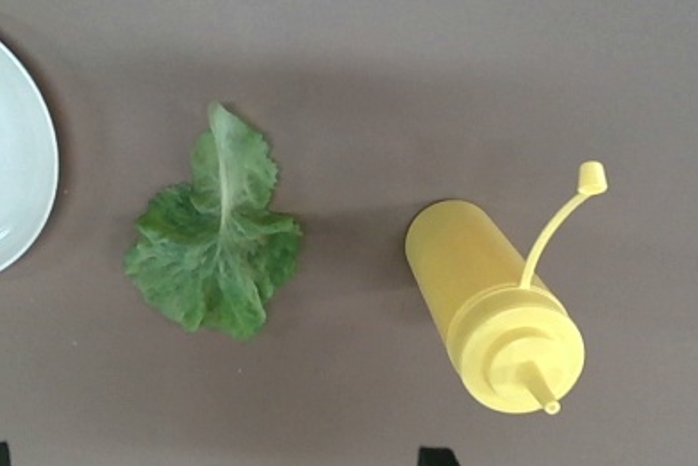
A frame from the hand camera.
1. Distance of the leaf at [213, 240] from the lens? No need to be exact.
47 cm
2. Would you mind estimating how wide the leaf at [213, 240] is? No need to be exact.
11 cm
